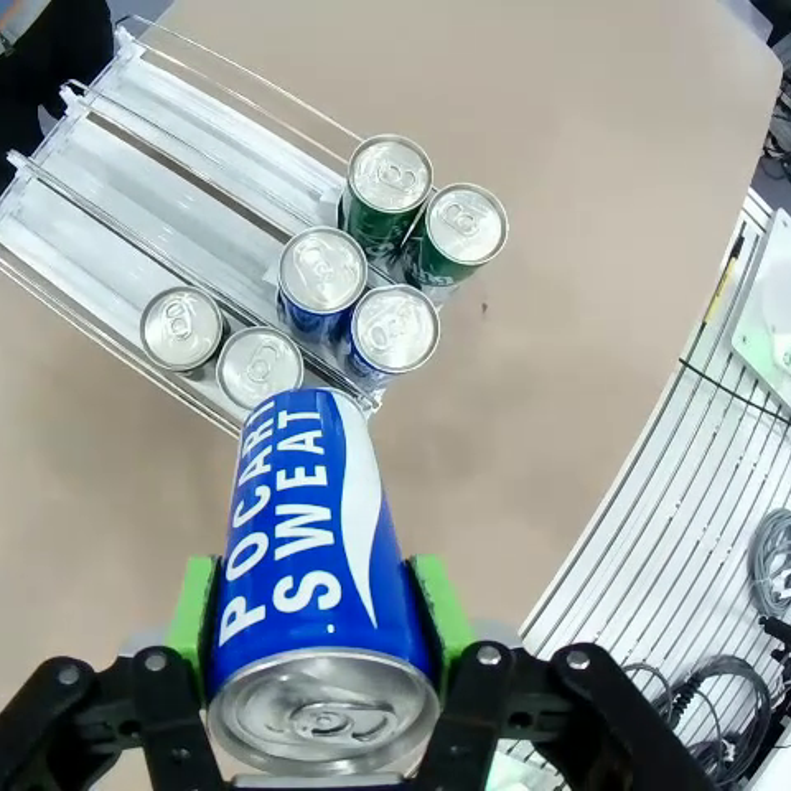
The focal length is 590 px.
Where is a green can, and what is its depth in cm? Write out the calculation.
Location: (391, 173)
Opposite edges: (348, 177), (416, 214)
Size in the image = √((416 - 348)² + (214 - 177)²) = 77 px
Physical size ≈ 4.7 cm
Distance from the camera = focal length × physical size / size in the image = 590 × 4.7 / 77 = 36.0 cm
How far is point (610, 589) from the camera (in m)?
0.616
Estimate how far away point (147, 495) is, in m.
0.467
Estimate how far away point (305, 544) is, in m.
0.129
